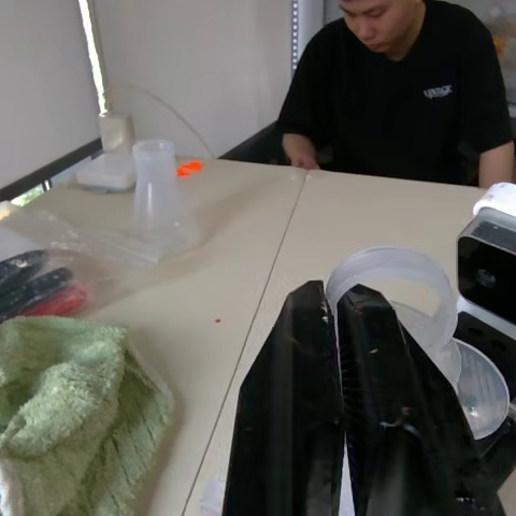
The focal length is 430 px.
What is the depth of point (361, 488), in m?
0.06
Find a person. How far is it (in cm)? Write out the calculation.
Location: (407, 86)
Opposite edges: (294, 76), (506, 98)
Apparent size = √((506 - 294)² + (98 - 76)²) = 213 px
True size ≈ 50.3 cm
Depth = focal length × true size / apparent size = 430 × 50.3 / 213 = 101.5 cm
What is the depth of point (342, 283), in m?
0.10
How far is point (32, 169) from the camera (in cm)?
85.2
